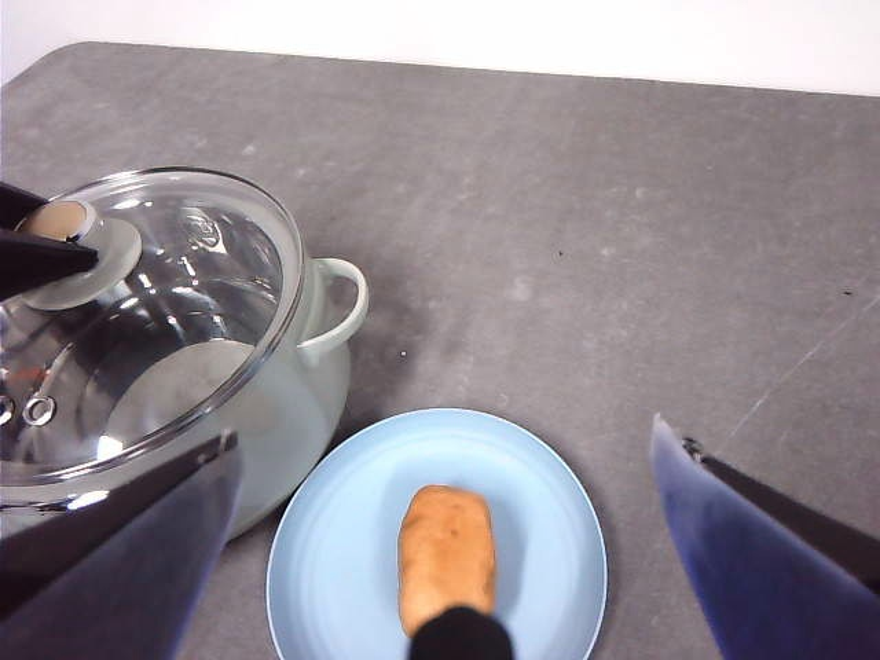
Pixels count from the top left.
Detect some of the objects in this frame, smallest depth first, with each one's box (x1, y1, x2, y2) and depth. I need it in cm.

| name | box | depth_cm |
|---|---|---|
| brown bread roll | [399, 485, 495, 637] | 33.7 |
| light blue plate | [267, 410, 608, 660] | 38.6 |

